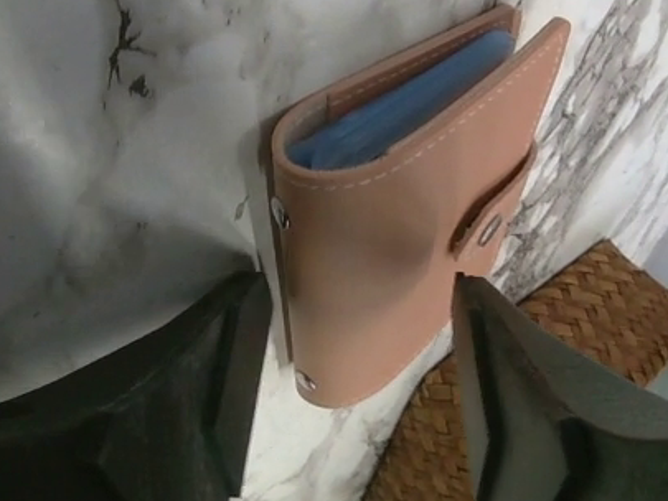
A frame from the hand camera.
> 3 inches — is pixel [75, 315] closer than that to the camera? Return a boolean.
false
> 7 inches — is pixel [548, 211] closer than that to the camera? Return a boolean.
false
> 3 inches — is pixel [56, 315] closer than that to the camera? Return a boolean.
false
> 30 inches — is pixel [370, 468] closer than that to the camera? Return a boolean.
true
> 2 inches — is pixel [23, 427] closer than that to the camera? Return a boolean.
false
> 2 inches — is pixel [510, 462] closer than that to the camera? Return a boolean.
false
